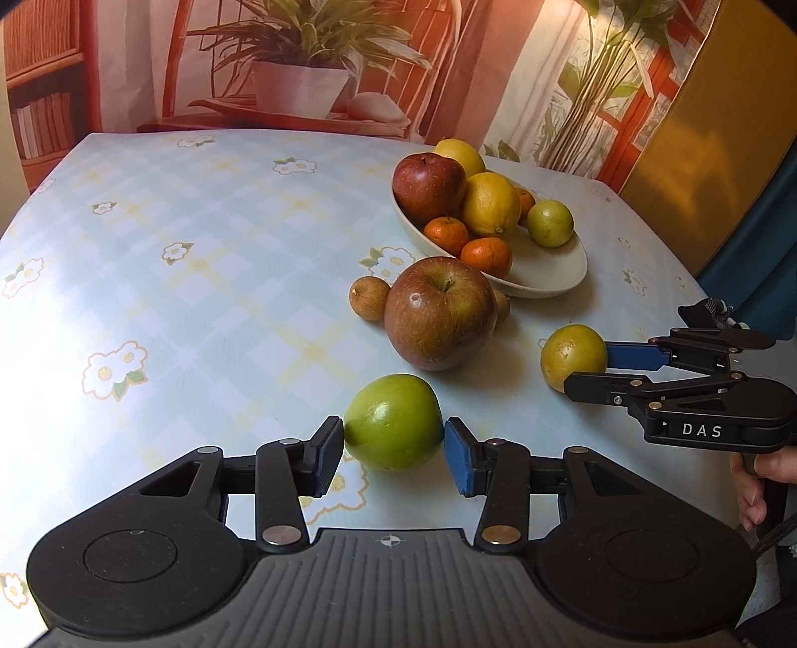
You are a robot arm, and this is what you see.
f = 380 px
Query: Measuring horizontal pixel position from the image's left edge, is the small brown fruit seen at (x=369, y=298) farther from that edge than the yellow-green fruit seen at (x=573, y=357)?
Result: no
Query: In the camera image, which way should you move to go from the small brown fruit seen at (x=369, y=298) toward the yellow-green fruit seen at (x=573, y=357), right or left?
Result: right
